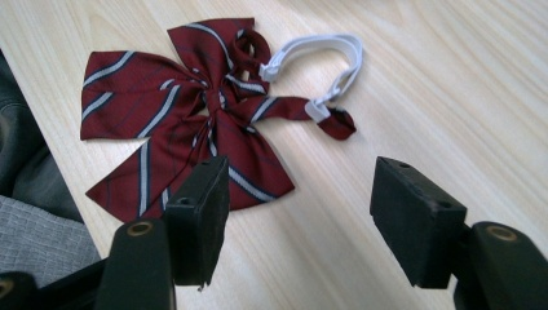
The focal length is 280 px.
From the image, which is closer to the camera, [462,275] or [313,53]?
[462,275]

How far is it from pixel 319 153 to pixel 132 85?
0.424ft

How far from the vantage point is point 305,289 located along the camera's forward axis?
0.15m

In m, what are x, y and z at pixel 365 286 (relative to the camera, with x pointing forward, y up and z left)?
(0.150, -0.070, -0.050)

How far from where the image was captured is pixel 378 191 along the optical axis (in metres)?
0.10

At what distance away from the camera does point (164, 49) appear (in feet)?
0.64

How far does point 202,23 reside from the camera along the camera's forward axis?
186mm

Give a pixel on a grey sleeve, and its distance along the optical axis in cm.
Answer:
(39, 238), 25.8 cm

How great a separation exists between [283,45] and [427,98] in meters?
0.09

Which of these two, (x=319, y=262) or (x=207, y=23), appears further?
(x=207, y=23)

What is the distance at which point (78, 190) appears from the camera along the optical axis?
17.6cm

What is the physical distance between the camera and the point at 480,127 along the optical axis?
0.16m

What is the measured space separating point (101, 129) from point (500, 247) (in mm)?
200

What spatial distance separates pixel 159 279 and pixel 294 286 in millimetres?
116

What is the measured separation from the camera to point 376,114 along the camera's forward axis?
17.0 cm

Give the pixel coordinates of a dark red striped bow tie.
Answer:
(194,122)

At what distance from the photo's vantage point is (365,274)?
15.1 centimetres

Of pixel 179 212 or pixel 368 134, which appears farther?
pixel 368 134

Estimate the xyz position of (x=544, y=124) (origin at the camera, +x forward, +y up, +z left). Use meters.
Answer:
(0.161, 0.018, -0.157)
